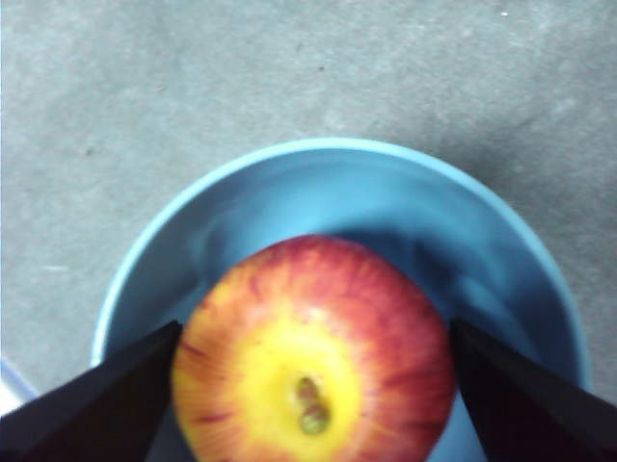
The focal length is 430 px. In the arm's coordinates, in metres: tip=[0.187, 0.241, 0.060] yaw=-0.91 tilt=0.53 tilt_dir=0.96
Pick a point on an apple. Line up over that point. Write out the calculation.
Apple: pixel (313, 351)
Where the gripper would land: (319, 333)
Offset right in the image ~ 0.003 m
Offset up in the image ~ -0.001 m
Image right, in the arm's axes = (cos(yaw), sin(yaw)) = (cos(-0.91), sin(-0.91)) = (0.614, -0.790)
Image up, in the arm's axes = (-sin(yaw), cos(yaw)) = (0.790, 0.614)
Move = offset right * image right + offset up * image up = 0.003 * (0.614, -0.790) + (-0.001) * (0.790, 0.614) = (0.001, -0.003) m
Goal = tip + move = (0.187, 0.241) + (0.001, -0.003) = (0.188, 0.238) m
Distance to move = sqrt(0.001**2 + (-0.003)**2) = 0.003 m
Lined up already (within 0.02 m)? 0.003 < 0.02, so yes
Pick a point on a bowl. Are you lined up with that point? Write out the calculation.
Bowl: pixel (318, 183)
Where the gripper would land: (319, 333)
Offset right in the image ~ -0.001 m
Offset up in the image ~ 0.044 m
Image right, in the arm's axes = (cos(yaw), sin(yaw)) = (cos(-0.91), sin(-0.91)) = (0.614, -0.790)
Image up, in the arm's axes = (-sin(yaw), cos(yaw)) = (0.790, 0.614)
Move = offset right * image right + offset up * image up = -0.001 * (0.614, -0.790) + 0.044 * (0.790, 0.614) = (0.034, 0.028) m
Goal = tip + move = (0.187, 0.241) + (0.034, 0.028) = (0.221, 0.269) m
Distance to move = sqrt(0.034**2 + 0.028**2) = 0.044 m
Lined up (within 0.02 m)? 0.044 >= 0.02, so no
